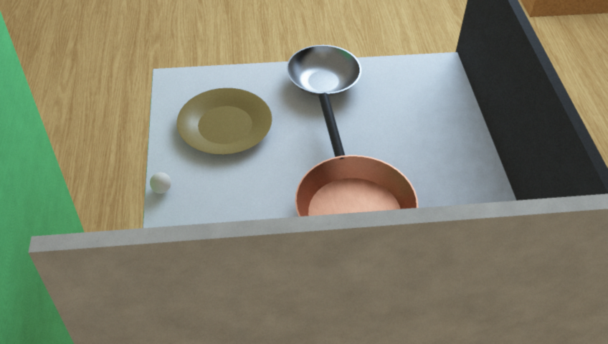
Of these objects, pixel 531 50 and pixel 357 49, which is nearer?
pixel 531 50

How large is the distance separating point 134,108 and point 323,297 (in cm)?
218.6

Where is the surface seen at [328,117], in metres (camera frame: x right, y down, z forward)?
(0.051, -0.116, 1.455)

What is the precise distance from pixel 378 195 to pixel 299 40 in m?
1.88

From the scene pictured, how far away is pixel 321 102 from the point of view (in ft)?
4.85

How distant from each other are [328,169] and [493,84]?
413 millimetres

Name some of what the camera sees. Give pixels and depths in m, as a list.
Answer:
- plate (224, 120): 1.526 m
- ball (160, 183): 1.359 m

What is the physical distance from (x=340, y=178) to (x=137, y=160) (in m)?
1.41

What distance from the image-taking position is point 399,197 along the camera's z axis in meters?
1.38

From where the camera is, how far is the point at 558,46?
3.14 m

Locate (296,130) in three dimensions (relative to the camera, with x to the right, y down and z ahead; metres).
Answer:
(-0.017, -0.093, 1.516)

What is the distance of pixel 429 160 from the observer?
4.792 ft

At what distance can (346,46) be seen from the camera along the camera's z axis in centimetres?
312.1

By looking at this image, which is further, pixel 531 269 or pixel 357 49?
pixel 357 49

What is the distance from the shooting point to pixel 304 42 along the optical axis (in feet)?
10.28

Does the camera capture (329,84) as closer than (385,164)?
No

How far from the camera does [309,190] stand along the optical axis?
1.38 metres

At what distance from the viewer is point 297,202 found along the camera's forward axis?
1.32 meters
